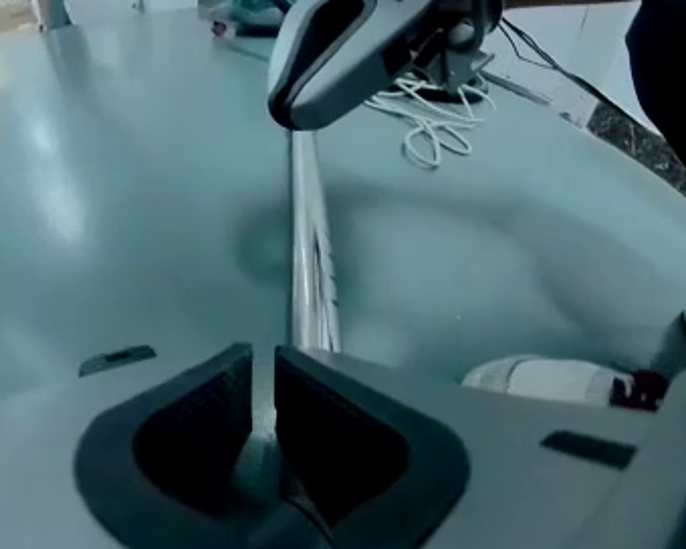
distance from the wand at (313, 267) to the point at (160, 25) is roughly 132.5 centimeters
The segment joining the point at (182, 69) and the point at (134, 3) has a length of 236.1 centimeters.
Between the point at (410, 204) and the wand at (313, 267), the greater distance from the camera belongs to the point at (410, 204).
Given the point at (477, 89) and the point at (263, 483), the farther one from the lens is the point at (477, 89).
